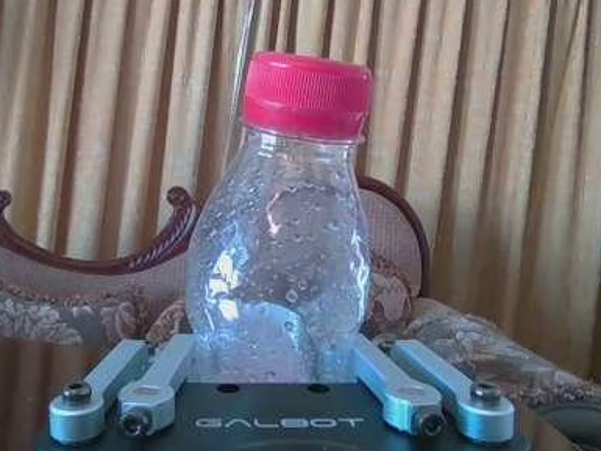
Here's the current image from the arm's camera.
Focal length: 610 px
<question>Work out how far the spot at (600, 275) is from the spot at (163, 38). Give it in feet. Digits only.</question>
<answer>6.5</answer>
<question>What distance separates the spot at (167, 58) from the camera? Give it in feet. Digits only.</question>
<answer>7.7</answer>
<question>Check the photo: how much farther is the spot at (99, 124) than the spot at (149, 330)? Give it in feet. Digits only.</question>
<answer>2.3</answer>
